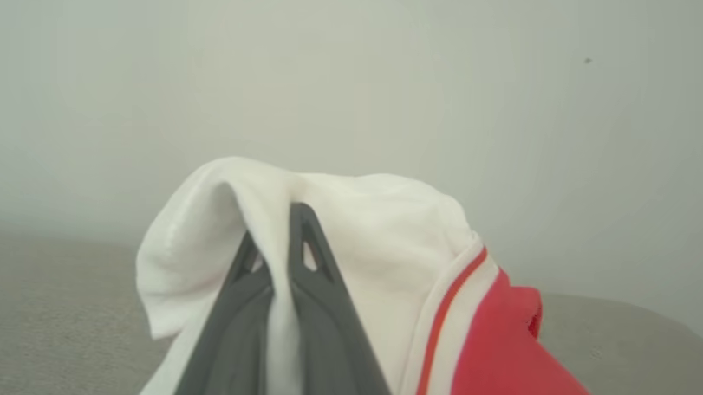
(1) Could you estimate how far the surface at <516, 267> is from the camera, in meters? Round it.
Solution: 0.55 m
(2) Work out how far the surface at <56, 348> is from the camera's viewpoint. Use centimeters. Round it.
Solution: 28 cm
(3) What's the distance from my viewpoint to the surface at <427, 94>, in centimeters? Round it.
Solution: 48 cm
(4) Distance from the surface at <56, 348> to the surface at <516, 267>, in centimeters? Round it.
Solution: 50 cm
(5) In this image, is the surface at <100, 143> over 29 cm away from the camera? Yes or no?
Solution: yes
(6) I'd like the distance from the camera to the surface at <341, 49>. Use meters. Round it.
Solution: 0.46 m
